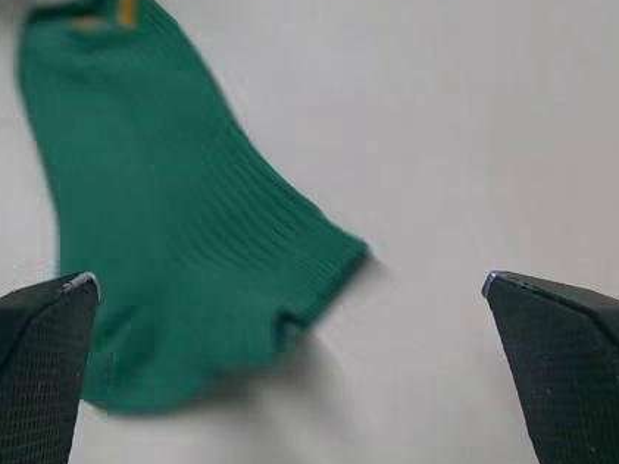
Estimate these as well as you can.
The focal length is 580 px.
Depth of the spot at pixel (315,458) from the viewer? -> 15.7 cm.
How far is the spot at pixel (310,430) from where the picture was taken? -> 16.2 cm.
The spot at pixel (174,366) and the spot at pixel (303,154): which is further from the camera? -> The spot at pixel (303,154).
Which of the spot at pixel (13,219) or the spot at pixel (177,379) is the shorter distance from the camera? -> The spot at pixel (177,379).
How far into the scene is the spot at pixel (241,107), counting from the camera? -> 23.7 cm.
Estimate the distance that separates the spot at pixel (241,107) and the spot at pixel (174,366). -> 11.4 cm.
